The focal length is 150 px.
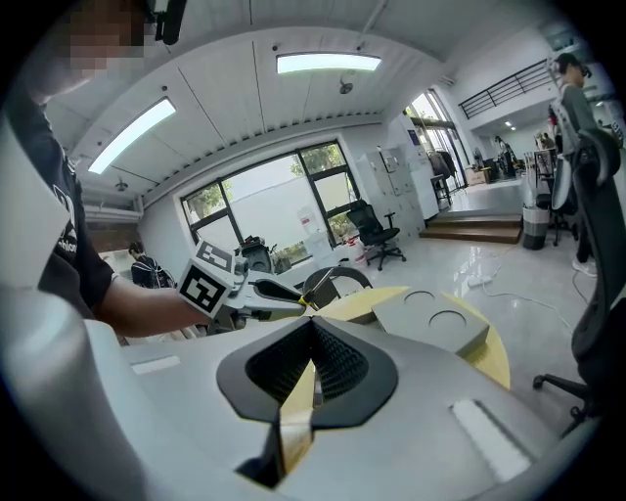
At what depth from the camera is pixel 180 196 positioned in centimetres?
228.2

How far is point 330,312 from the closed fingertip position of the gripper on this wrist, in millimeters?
480

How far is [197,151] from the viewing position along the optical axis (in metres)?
1.808

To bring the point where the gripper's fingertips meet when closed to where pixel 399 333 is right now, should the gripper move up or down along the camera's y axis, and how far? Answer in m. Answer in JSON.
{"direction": "down", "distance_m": 0.141}

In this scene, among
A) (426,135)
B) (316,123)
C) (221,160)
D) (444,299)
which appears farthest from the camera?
(426,135)

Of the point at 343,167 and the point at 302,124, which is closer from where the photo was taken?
the point at 302,124

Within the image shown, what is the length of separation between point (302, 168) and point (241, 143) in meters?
1.266

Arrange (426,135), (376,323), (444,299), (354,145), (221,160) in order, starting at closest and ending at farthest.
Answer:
(444,299), (376,323), (221,160), (354,145), (426,135)

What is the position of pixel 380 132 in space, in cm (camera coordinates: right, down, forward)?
(151.1, -258.1, 273.4)

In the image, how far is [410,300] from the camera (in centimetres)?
34.6

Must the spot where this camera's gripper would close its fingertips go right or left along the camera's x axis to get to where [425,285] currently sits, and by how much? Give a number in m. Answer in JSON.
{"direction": "right", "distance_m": 1.238}

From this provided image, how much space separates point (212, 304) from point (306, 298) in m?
0.144

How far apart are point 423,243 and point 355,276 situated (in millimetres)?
2034

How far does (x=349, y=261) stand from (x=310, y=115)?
2733mm

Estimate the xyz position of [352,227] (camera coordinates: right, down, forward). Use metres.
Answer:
(0.830, -0.384, 3.097)

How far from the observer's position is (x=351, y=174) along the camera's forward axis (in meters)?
2.961

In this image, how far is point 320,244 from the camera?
2.401m

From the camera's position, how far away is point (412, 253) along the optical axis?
7.037ft

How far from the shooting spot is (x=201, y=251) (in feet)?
0.548

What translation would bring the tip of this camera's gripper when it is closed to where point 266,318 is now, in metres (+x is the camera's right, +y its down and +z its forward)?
(-0.065, 0.059, 0.100)

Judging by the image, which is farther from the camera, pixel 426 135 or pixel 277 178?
pixel 426 135

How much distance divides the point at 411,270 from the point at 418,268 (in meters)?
0.098

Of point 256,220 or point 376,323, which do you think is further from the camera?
point 256,220

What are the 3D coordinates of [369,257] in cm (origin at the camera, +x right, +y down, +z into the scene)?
(97.0, 21.8, 249.3)

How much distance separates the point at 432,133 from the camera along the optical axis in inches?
128.08

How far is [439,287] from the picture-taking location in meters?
1.241

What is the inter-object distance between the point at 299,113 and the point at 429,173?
11.295 ft
